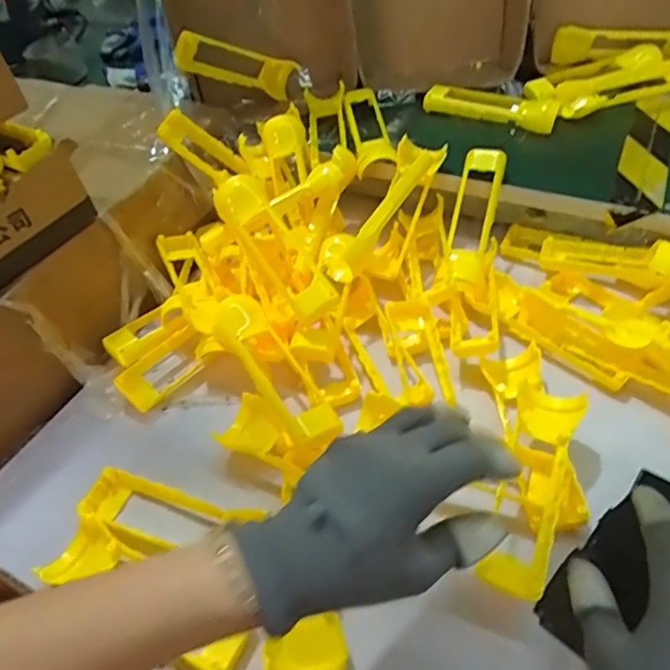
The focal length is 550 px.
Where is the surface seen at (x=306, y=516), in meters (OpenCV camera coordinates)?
(-0.014, 0.088, 0.267)

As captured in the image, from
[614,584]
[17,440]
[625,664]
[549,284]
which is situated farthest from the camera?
[549,284]

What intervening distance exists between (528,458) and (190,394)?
0.304 m

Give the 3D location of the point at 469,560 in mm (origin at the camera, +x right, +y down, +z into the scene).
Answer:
(68, 115, 280)

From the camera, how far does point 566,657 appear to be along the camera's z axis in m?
0.345

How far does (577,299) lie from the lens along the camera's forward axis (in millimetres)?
569

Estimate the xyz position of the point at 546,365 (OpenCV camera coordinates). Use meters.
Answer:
(0.199, 0.028, 0.517)

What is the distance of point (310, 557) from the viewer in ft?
0.836

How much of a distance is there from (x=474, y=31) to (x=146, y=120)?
0.466 metres

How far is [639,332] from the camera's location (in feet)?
1.530

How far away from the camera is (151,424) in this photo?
507 mm

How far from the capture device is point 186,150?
605mm

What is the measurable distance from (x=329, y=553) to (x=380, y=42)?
71.7cm

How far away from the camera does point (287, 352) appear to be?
50.2 cm

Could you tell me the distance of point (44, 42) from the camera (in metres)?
0.870

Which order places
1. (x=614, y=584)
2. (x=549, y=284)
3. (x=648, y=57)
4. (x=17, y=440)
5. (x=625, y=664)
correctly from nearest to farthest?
(x=625, y=664)
(x=614, y=584)
(x=17, y=440)
(x=549, y=284)
(x=648, y=57)

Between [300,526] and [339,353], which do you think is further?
[339,353]

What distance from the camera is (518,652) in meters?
0.352

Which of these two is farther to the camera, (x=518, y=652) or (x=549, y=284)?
(x=549, y=284)

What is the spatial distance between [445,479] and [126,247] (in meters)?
0.433

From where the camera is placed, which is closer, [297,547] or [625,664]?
[297,547]

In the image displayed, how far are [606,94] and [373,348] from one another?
1.436 feet

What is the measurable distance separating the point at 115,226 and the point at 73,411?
0.190 m
